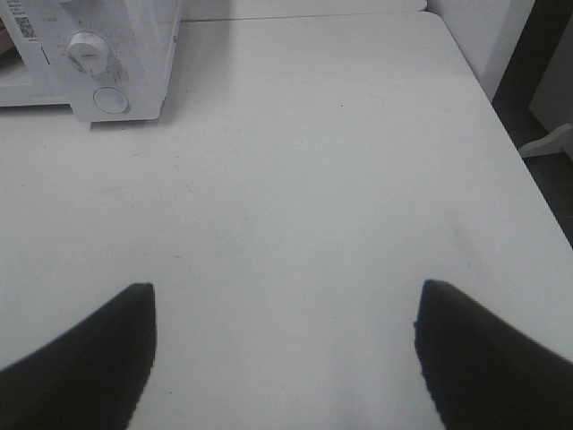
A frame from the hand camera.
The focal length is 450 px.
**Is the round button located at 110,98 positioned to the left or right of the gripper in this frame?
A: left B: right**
A

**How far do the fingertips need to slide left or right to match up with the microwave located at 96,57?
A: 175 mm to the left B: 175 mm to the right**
A

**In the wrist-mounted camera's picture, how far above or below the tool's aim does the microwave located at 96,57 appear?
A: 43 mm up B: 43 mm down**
A

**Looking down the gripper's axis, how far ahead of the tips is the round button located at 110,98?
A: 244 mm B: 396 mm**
B

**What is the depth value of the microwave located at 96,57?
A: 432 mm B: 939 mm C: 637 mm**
A

